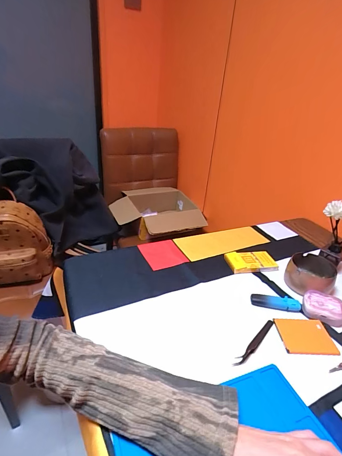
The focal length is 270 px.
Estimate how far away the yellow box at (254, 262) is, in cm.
57.8
